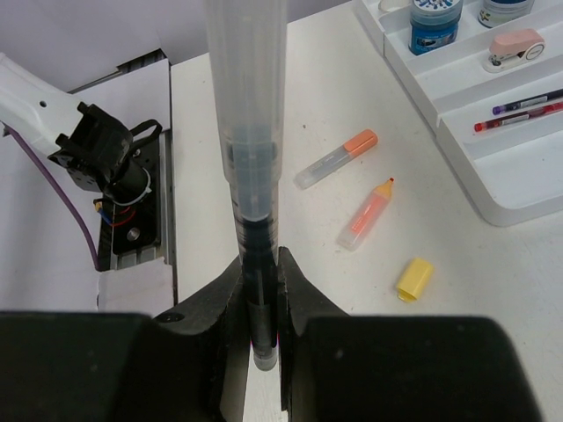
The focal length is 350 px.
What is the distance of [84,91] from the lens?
2.239 ft

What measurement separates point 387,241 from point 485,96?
9.12 inches

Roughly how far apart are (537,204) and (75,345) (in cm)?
40.2

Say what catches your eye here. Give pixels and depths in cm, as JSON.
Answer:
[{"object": "compartmented tray", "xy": [519, 171], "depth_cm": 38.4}]

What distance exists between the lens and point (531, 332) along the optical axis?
31.5cm

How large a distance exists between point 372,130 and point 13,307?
56.5cm

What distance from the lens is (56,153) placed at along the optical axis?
37.7cm

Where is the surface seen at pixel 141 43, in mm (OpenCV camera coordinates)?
(-269, -330, 652)

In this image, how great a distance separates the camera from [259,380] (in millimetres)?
357

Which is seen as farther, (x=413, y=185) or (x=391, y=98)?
(x=391, y=98)

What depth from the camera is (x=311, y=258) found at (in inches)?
15.88

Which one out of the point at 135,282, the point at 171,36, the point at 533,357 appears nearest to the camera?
the point at 533,357

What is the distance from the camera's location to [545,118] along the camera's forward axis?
376 millimetres

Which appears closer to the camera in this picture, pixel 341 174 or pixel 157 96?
pixel 341 174

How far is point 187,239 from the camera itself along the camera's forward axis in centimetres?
45.9

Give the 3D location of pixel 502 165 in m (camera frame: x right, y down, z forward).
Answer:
(0.254, -0.058, 0.393)

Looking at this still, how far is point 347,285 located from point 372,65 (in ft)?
1.117

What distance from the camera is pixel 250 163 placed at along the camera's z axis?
0.201ft
